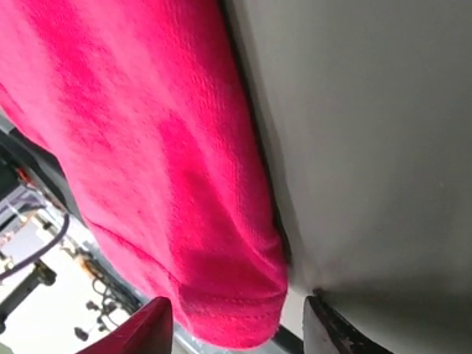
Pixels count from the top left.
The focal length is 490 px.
the red cloth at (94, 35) lateral displacement relative to the gripper (mm; count right as positive):
-27
the red cloth ahead of fingertips along the tool axis (mm):
13
